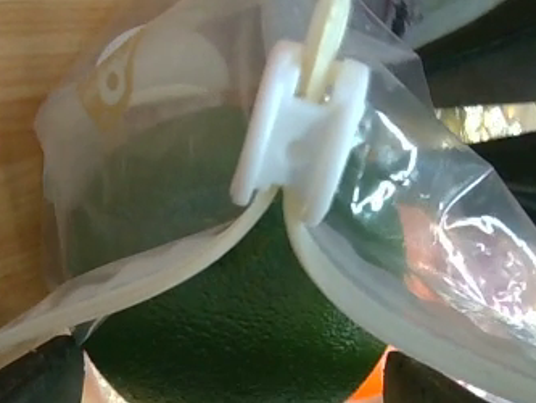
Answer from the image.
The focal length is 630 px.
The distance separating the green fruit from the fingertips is 28 mm.
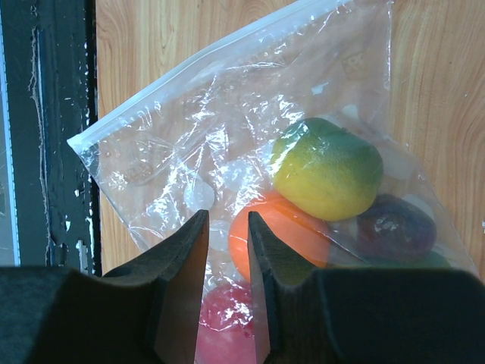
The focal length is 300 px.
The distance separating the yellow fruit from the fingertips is 67 mm.
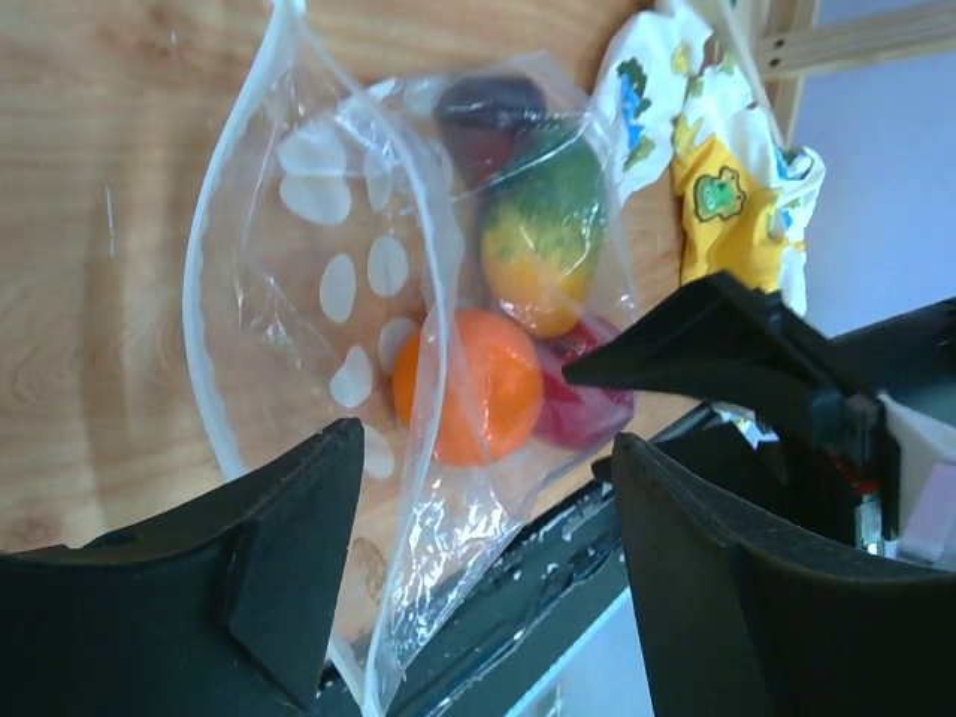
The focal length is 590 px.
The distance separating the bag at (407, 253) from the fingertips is 167 mm.
